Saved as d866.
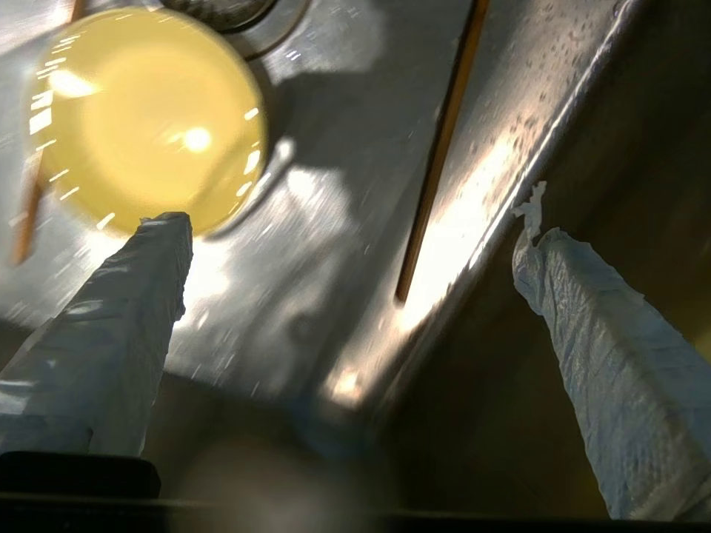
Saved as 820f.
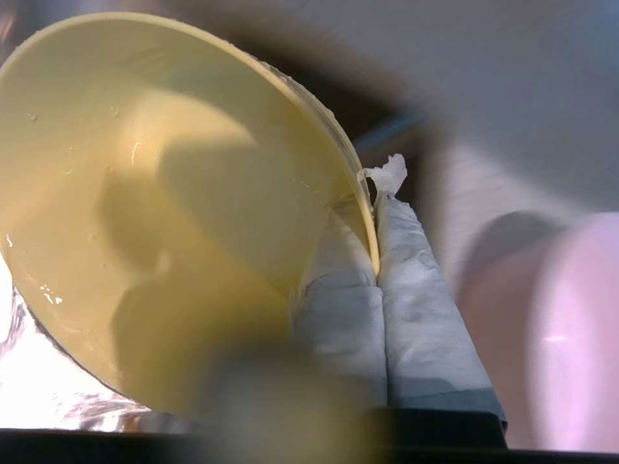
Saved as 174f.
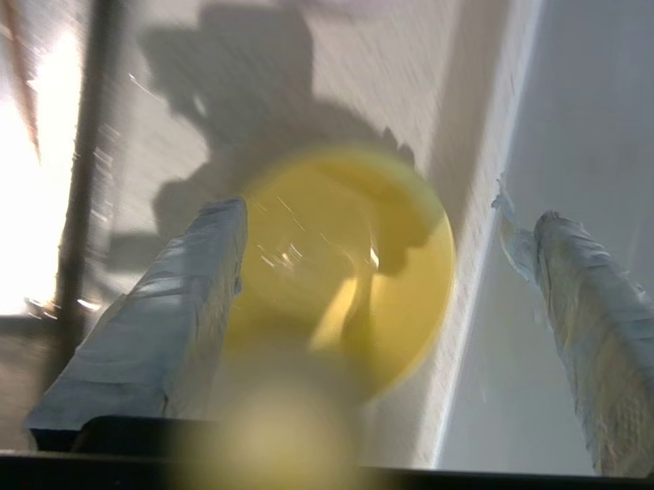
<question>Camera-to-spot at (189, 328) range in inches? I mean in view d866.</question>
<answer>Somewhere near 13.1 inches.</answer>
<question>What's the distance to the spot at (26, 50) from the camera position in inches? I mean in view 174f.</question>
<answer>That's 13.5 inches.</answer>
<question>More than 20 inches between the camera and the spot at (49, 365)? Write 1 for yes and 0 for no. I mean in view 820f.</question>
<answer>0</answer>
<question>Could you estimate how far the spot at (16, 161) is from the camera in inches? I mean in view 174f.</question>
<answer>That's 13.8 inches.</answer>
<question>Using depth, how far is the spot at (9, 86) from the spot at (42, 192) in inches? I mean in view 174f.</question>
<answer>Straight line: 3.2 inches.</answer>
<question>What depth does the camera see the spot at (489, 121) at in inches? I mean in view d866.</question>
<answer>12.2 inches or so.</answer>
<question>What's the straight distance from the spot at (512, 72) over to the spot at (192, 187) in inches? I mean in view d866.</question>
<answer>About 8.1 inches.</answer>
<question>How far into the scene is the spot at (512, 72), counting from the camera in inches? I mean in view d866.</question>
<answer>It's 11.9 inches away.</answer>
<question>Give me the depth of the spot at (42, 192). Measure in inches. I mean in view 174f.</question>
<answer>Roughly 14.2 inches from the viewpoint.</answer>
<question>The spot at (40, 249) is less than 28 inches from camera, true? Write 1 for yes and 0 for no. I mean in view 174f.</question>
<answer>1</answer>
